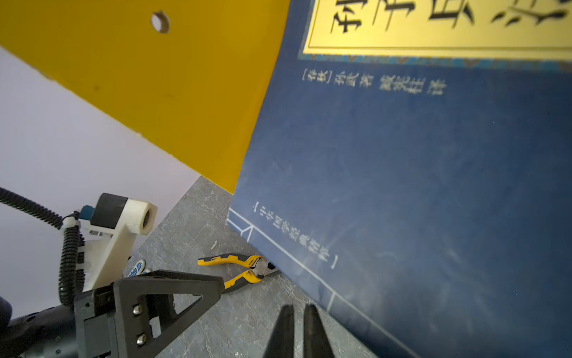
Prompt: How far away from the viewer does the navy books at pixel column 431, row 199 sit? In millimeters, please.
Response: 68 millimeters.

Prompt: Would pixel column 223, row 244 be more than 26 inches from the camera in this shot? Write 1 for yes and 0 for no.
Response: 0

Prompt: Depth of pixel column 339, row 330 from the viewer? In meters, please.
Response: Approximately 0.25 meters.

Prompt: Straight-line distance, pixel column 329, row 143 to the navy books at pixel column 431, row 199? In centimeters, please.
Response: I get 4 centimeters.

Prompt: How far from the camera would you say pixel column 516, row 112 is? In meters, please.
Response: Approximately 0.06 meters.

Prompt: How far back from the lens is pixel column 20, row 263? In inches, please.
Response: Maybe 18 inches.

